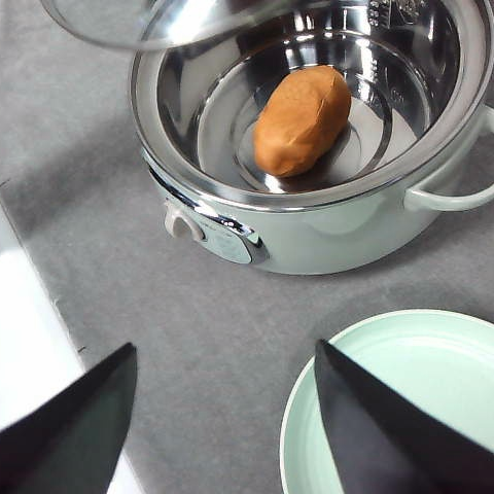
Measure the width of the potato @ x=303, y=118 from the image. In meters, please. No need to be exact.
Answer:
0.06 meters
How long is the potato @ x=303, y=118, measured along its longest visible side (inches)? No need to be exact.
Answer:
3 inches
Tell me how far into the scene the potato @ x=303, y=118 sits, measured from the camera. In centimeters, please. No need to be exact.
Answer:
33 centimeters
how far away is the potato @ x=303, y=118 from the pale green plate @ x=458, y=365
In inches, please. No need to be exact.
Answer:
8 inches
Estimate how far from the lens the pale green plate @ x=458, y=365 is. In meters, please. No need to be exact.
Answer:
0.33 meters
